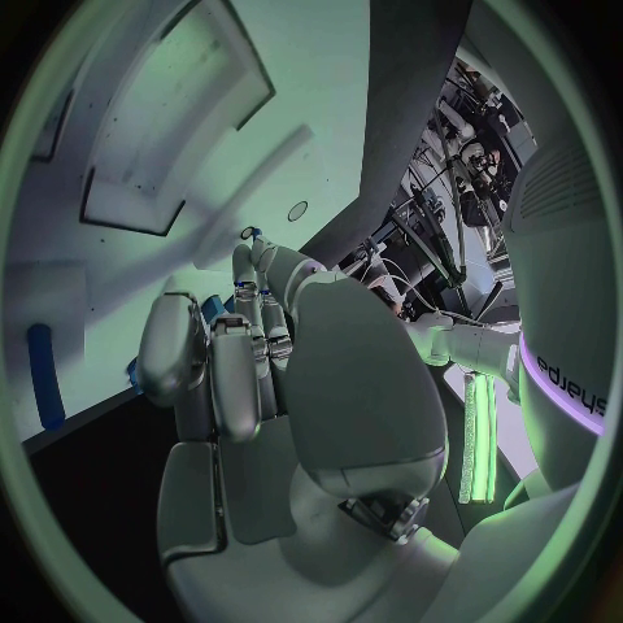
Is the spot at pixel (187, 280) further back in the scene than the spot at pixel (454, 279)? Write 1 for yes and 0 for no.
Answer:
0
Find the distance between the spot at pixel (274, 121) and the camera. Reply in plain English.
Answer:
It's about 72mm away.
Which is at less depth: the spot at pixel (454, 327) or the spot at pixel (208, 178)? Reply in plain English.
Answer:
The spot at pixel (208, 178) is closest.
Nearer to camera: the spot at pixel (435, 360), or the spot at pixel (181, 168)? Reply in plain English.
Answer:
The spot at pixel (181, 168) is closer.
